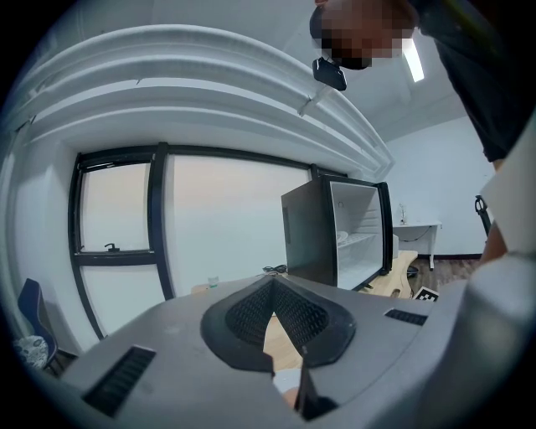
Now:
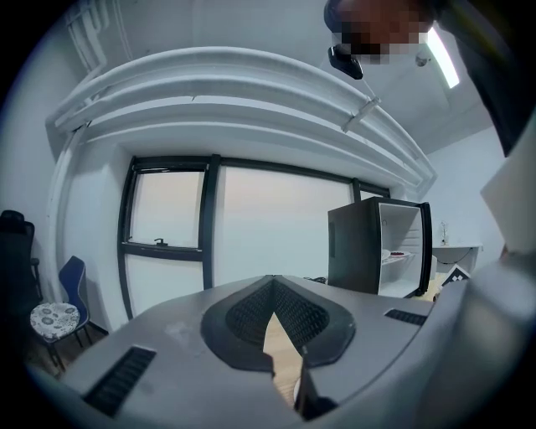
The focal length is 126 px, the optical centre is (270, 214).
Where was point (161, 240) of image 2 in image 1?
[112, 246]
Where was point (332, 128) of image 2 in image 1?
[287, 111]
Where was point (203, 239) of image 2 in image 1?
[153, 238]
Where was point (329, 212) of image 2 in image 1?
[282, 196]
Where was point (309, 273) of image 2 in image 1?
[269, 262]
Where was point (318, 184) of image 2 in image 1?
[276, 171]
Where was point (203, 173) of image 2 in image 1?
[149, 165]
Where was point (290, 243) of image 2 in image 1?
[249, 233]
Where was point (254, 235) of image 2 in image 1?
[209, 229]
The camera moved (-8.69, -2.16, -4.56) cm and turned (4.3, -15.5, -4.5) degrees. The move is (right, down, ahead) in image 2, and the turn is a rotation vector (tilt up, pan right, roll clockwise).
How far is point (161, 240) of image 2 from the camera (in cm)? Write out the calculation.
Same point in image 1: (112, 246)
Lens distortion: too large to triangulate
Estimated depth ≈ 89.9 cm
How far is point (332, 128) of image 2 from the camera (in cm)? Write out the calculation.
Same point in image 1: (287, 111)
Lens distortion: too large to triangulate
Estimated depth ≈ 97.3 cm
